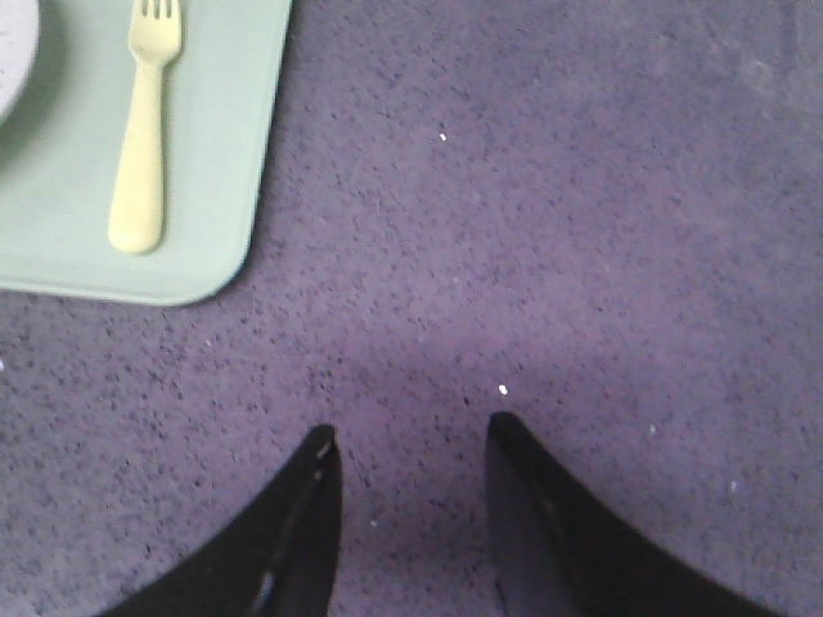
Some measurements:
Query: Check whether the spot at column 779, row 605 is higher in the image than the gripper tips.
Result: no
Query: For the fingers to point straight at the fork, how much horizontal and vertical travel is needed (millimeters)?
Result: 136 to the left, 80 up
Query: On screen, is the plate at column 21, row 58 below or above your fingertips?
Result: above
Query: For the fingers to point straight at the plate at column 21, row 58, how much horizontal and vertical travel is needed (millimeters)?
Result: 184 to the left, 69 up
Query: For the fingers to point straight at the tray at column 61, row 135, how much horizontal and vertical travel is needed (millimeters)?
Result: 171 to the left, 34 up
